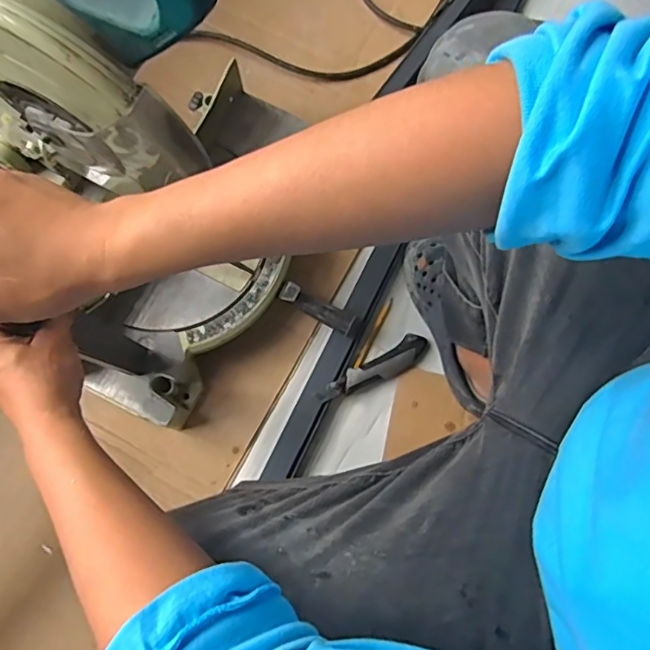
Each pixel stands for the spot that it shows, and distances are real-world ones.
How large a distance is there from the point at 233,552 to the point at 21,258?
0.237 metres

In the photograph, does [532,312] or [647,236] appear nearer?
[647,236]

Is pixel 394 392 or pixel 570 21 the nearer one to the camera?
pixel 570 21

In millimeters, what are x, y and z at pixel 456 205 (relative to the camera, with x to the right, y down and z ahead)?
(62, -56, 268)

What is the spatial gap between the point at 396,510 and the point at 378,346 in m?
0.411

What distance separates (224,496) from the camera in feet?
1.457

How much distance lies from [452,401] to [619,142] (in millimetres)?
610

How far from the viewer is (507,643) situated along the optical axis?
16.12 inches

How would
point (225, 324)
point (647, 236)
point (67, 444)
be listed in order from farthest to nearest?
point (225, 324), point (67, 444), point (647, 236)

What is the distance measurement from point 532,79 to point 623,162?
5.0cm

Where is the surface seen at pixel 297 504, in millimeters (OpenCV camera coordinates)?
(-20, 135, 430)

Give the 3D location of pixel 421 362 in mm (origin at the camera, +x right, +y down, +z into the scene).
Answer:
(136, 53, 812)

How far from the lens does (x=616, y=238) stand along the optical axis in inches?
10.11

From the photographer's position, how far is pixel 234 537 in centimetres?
40.4

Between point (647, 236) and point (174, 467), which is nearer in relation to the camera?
point (647, 236)

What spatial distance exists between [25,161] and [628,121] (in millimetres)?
669

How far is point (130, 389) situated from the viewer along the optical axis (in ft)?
2.374

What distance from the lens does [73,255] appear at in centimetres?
29.4

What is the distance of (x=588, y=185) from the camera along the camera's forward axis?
0.232 metres

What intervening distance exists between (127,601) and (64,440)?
13.1 centimetres

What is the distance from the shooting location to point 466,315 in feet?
2.198

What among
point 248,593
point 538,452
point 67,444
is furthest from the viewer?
point 538,452

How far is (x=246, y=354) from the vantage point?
801 mm
